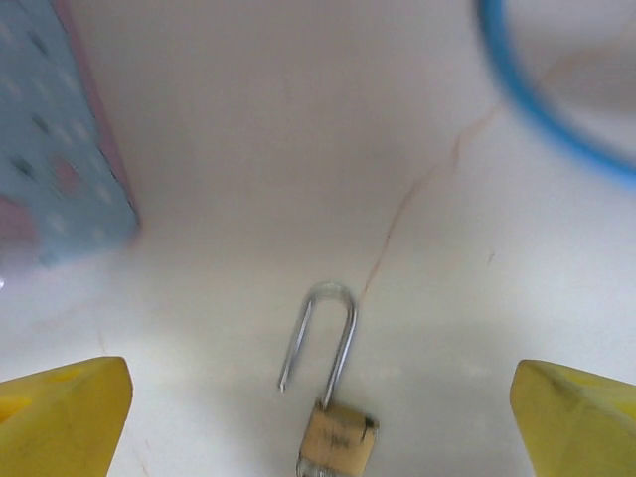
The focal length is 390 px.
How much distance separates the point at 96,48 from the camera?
0.548ft

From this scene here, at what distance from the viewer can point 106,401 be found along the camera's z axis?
0.281ft

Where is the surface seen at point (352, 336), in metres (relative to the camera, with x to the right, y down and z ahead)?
(0.016, 0.044, 0.174)

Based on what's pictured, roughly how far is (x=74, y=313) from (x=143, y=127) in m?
0.098

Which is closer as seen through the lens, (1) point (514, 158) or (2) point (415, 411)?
(1) point (514, 158)

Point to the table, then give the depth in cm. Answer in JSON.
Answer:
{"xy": [248, 149], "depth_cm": 16.6}

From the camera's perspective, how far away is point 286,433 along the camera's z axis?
18.7 cm

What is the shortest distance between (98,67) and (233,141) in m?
0.068

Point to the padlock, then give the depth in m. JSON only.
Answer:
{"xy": [338, 437], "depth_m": 0.169}

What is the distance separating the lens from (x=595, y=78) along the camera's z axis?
0.144 m

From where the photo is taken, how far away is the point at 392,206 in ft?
0.531

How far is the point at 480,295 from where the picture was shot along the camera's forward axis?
0.536 ft

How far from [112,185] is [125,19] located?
0.230ft

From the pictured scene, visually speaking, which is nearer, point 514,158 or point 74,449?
point 74,449

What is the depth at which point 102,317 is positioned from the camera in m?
0.189

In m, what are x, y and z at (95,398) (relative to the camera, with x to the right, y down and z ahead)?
(-0.047, 0.034, 0.082)

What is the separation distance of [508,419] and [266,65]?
0.605 ft

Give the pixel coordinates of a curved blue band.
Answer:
(537, 114)

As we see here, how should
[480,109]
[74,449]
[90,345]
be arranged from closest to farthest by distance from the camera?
[74,449]
[480,109]
[90,345]

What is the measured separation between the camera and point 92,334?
0.628ft
